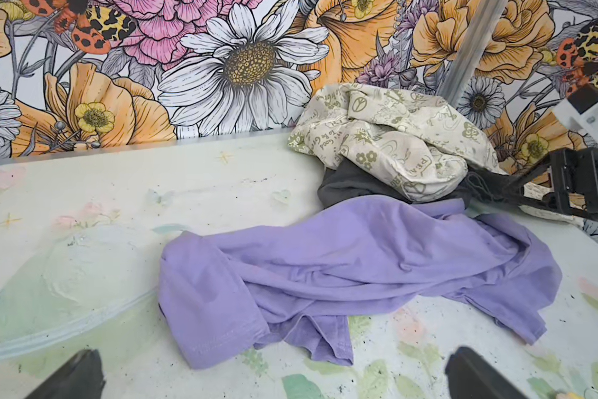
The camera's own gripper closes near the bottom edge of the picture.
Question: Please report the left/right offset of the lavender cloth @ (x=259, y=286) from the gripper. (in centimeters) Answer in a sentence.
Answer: To line the gripper up with the lavender cloth, it needs to move 1.8 centimeters left.

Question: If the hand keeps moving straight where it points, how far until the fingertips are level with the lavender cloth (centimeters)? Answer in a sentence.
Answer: The axial distance from the jaws to the lavender cloth is 27.0 centimeters.

